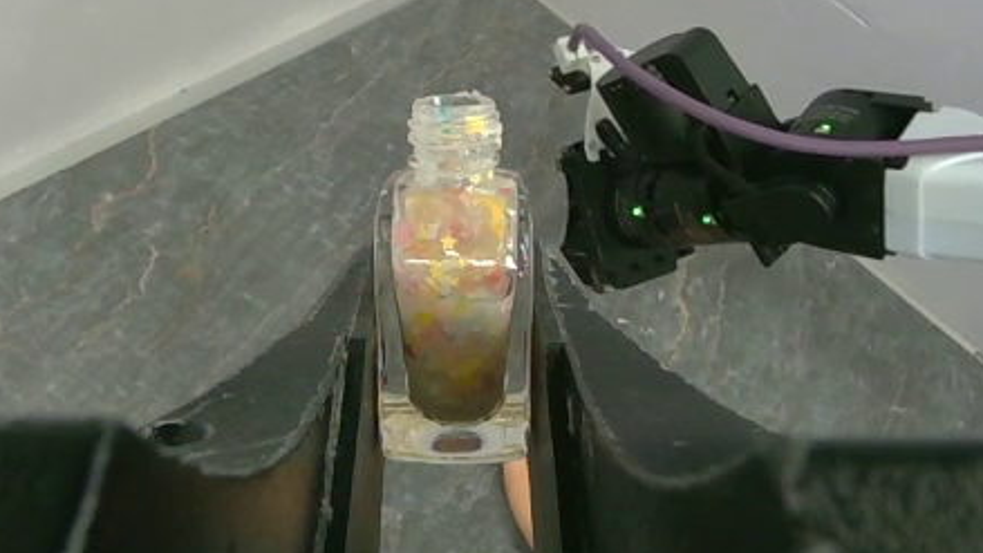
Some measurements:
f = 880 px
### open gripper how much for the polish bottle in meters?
0.020

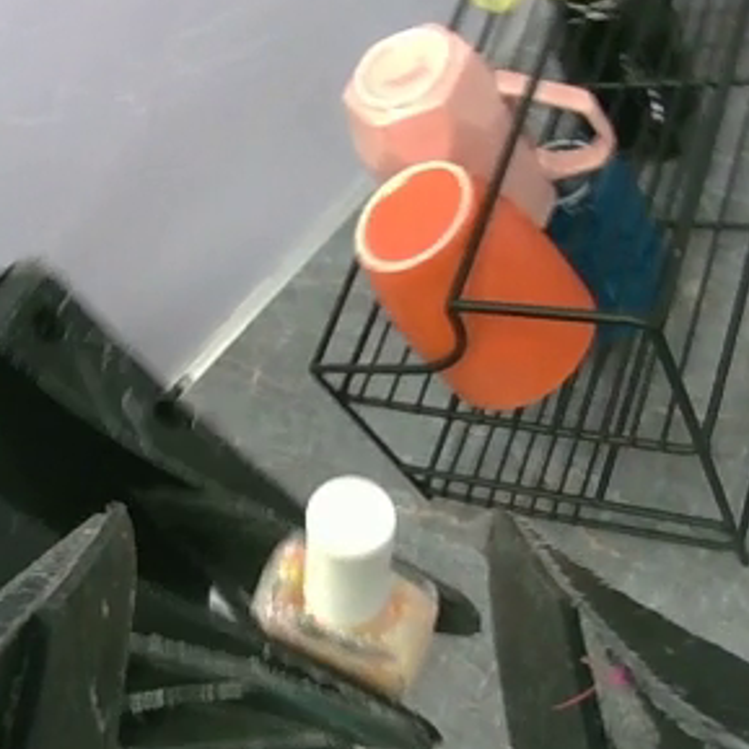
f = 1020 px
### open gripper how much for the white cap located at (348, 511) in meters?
0.015

